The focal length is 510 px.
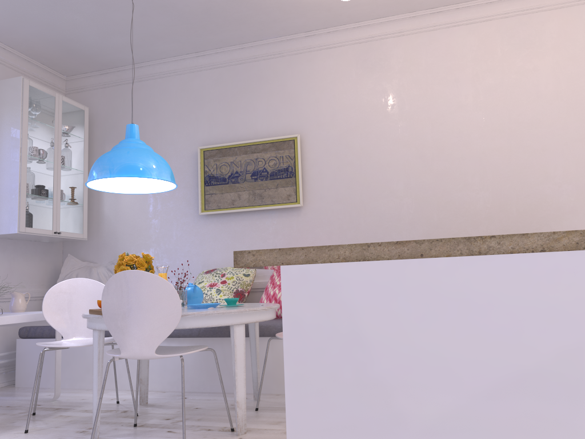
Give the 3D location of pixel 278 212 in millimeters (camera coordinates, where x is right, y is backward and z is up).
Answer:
(-122, -4420, 62)

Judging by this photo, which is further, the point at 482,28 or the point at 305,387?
the point at 482,28

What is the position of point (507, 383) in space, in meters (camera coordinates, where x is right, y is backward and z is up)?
(0.48, -1.13, -0.37)

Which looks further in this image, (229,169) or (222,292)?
(229,169)

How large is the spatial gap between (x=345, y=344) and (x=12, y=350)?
4.13 m

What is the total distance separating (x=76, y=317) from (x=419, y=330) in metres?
2.79

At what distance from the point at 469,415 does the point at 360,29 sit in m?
3.82

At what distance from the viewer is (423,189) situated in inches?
161

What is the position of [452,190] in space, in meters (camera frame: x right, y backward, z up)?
(1.27, -4.01, 0.23)

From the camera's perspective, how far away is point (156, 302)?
2355 mm

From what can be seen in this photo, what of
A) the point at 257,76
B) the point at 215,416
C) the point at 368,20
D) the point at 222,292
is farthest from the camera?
the point at 257,76

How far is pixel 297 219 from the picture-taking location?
14.3 ft

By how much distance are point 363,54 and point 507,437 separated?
3.75m

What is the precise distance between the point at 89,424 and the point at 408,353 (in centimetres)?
237

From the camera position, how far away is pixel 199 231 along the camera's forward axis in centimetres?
462

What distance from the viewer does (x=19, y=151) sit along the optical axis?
4.13 meters

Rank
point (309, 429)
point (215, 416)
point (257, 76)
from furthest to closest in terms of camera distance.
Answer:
1. point (257, 76)
2. point (215, 416)
3. point (309, 429)

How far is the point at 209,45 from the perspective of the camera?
4619 millimetres

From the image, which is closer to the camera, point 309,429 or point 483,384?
point 483,384

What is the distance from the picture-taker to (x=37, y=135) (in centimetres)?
432

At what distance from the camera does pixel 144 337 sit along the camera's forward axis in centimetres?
235

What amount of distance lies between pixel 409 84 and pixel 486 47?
65cm

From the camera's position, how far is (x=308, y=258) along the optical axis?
1297mm
